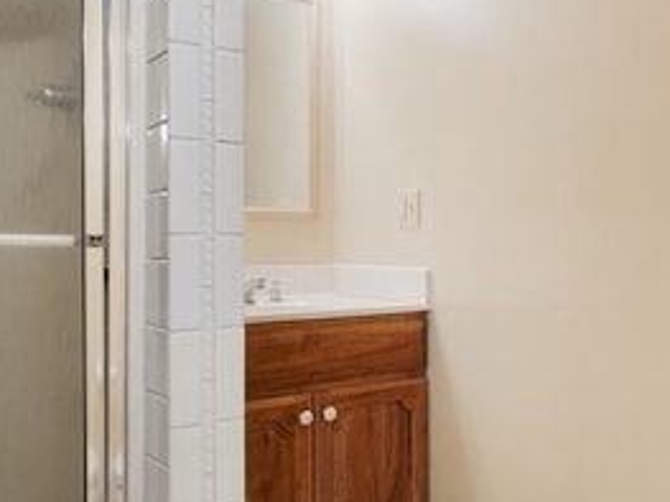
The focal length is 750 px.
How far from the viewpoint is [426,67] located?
223 cm

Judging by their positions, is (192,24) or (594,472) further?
(594,472)

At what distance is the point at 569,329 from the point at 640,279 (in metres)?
0.25

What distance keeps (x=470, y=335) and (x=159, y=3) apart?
46.5 inches

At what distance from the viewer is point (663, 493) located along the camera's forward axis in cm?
154

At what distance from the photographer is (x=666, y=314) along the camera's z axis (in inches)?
60.0

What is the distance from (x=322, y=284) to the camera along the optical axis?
2.65m

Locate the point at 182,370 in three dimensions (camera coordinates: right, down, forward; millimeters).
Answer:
(-266, 216, 1412)

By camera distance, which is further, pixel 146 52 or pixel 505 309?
pixel 505 309

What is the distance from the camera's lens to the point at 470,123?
206 cm

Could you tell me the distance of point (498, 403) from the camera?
1.99m

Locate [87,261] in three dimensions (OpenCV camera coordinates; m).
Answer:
(-0.45, 0.02, 1.50)

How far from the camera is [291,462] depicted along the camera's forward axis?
203cm

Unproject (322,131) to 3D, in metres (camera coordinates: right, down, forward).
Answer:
(-0.03, -0.42, 2.66)

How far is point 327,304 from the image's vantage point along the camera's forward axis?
2.25 meters

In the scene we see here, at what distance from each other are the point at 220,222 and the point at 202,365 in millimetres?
265

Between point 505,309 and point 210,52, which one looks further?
point 505,309

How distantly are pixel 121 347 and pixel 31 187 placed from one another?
34 centimetres

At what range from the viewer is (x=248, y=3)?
250 cm

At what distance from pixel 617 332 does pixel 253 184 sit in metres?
1.32

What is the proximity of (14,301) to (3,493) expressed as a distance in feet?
1.14
